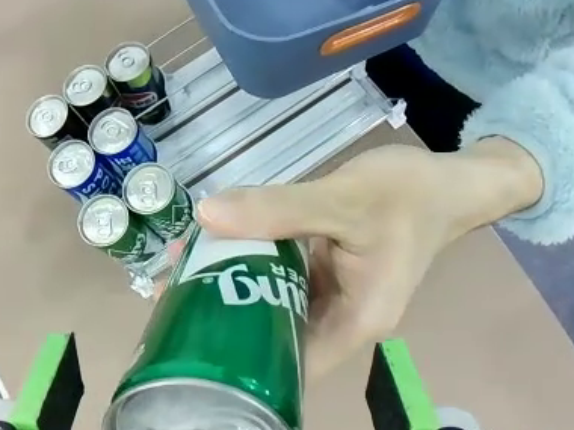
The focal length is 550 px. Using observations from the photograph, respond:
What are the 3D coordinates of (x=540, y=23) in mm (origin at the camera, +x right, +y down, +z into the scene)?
(244, -177, 456)

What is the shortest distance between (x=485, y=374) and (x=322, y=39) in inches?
16.50

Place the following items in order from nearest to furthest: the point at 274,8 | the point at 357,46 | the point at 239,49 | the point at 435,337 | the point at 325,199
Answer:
the point at 325,199
the point at 239,49
the point at 357,46
the point at 274,8
the point at 435,337

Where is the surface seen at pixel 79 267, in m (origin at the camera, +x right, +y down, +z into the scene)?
(-0.250, 0.066, 0.624)

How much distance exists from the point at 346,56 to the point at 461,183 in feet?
0.609

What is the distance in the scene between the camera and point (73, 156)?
0.510 meters

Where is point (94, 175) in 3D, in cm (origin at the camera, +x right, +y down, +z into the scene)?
(-18.9, -3.9, 51.3)

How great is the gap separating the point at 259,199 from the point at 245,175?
428 millimetres

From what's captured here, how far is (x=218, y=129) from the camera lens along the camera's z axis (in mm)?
659

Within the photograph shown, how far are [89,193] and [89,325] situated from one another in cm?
17.4

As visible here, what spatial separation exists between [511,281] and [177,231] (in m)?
0.385

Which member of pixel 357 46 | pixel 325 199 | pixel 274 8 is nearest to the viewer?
pixel 325 199

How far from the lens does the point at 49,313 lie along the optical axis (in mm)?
611

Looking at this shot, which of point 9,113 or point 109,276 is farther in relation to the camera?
point 9,113

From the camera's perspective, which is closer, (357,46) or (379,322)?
(379,322)

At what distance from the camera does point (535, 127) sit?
0.288 metres

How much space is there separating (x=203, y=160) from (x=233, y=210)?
0.446 metres

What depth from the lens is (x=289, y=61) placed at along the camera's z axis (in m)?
0.368

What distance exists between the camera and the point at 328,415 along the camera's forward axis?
22.35 inches

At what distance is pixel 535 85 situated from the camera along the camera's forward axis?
0.298m

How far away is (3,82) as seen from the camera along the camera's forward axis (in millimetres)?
704

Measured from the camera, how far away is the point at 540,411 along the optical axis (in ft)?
1.825

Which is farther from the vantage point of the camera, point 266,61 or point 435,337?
point 435,337
